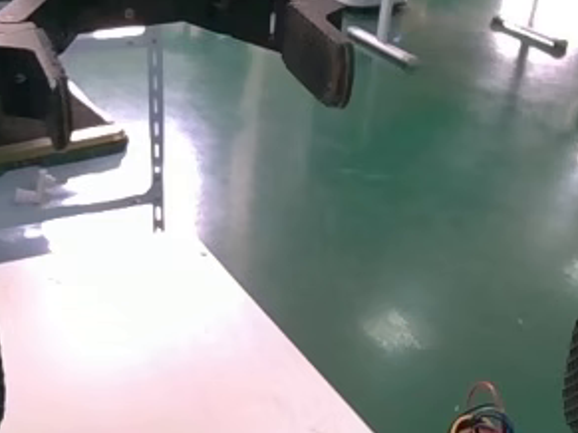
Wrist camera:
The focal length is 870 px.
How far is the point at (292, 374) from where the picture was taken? That's 96.7 centimeters.
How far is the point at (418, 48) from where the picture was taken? That's 429.8 centimeters.
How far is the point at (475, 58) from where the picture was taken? That's 422.1 centimeters.
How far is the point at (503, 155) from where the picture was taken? That's 329.2 centimeters.
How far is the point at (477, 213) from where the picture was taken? That's 289.1 centimeters.
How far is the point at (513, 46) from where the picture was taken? That's 440.6 centimeters.
